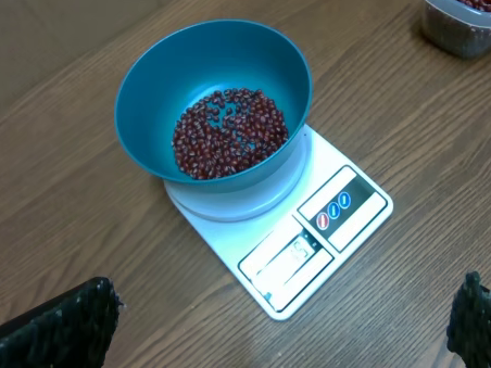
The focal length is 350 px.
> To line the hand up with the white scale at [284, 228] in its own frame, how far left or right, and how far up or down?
Left 0.4 cm; down 11.4 cm.
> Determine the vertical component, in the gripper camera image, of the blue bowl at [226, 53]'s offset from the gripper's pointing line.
Up 2.4 cm.
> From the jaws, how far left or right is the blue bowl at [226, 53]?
Left 6.3 cm.
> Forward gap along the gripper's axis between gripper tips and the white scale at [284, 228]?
~19.5 cm.
